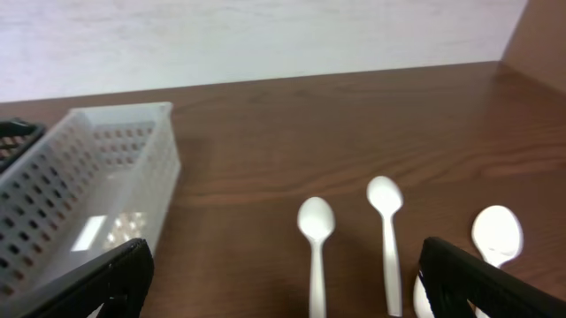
Forward gap along the gripper's pointing direction between gripper tips and the spoon at [315, 220]? A rough figure will do.
That'd be 175 mm.

Which direction, left or right, aligns the end effector with the basket at [87, 186]?
Left, as far as I can tell.

Still short of the basket at [87, 186] after the jaws advance 100 mm straight ahead?
yes

How far should you strafe to line up with the spoon at [315, 220]? A rough figure will do.
35 mm to the right, approximately.

